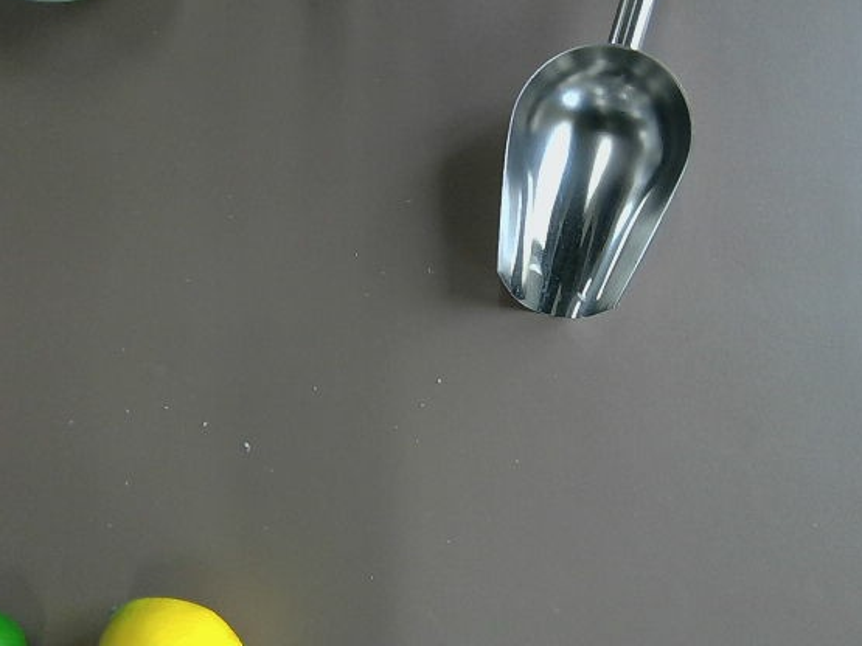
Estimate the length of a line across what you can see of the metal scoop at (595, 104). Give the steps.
Real size ~ 9.1 cm
Opposite edges: (520, 92), (690, 120)
Apparent size = sqrt((690 - 520)**2 + (120 - 92)**2) = 172 px
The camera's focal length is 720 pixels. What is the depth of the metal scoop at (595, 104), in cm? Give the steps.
Depth = focal length * real size / apparent size = 720 * 9.1 / 172 = 38.1 cm
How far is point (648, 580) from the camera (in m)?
0.387
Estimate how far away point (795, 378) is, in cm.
40.0
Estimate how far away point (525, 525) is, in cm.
39.2
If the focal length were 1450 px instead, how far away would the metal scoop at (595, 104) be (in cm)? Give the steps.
Depth = focal length * real size / apparent size = 1450 * 9.1 / 172 = 76.7 cm
